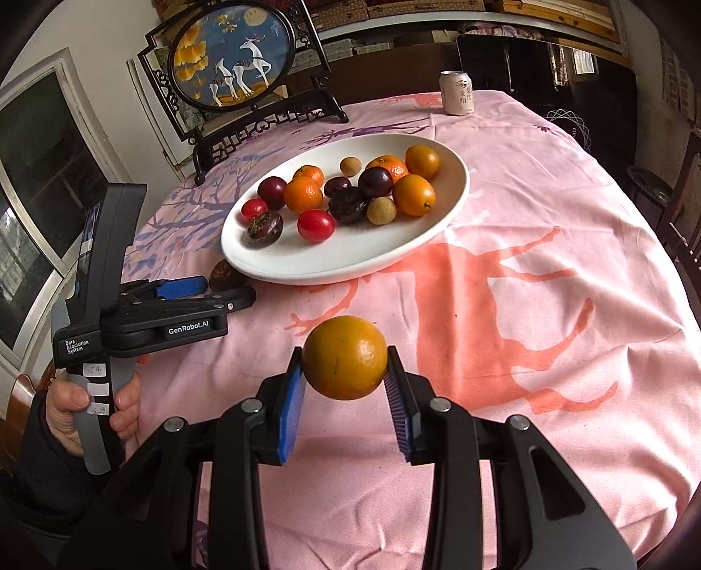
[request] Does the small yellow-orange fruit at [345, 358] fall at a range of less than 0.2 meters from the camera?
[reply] Yes.
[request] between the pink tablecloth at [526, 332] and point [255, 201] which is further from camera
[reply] Point [255, 201].
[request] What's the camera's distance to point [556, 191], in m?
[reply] 0.203 meters.
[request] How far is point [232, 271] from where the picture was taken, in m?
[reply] 0.237 meters.
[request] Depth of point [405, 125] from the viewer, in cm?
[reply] 40.8 centimeters.
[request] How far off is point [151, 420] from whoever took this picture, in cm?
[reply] 16.2 centimeters.
